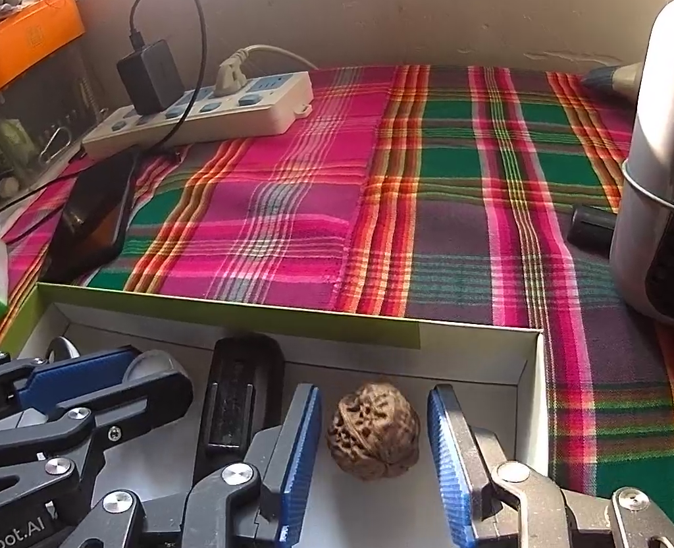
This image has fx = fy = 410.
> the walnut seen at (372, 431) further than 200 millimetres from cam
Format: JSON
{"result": false}
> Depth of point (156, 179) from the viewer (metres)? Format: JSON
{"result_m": 0.297}
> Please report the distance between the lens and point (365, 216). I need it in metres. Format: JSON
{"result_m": 0.214}
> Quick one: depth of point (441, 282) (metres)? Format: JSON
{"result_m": 0.174}
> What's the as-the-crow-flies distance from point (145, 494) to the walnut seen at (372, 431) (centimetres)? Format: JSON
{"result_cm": 10.1}
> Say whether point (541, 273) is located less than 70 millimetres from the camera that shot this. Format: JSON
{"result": false}
